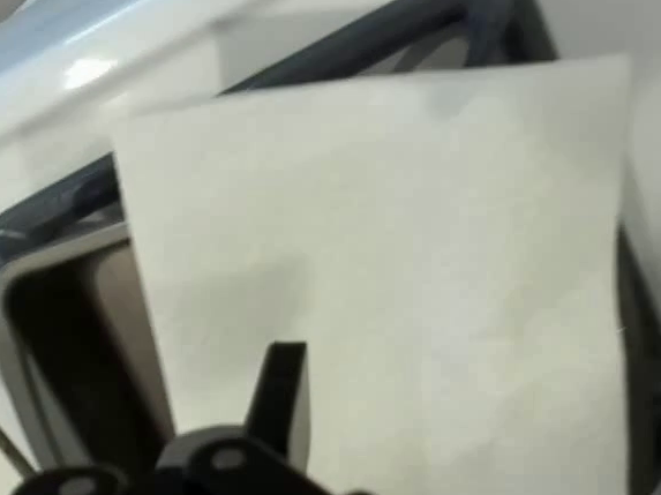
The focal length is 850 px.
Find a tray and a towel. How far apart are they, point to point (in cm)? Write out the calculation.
Tray: at (98, 355), depth ≈ 34.9 cm
Towel: at (398, 272), depth ≈ 31.8 cm
Offset across the image ≈ 12.8 cm
Depth offset = 34.9 - 31.8 = 3.1 cm
Distance = √(offset across the image² + depth offset²) = √(12.8² + 3.1²) = 13.2 cm
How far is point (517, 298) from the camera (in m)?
0.32
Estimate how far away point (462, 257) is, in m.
0.32
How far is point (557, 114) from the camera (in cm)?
29.8
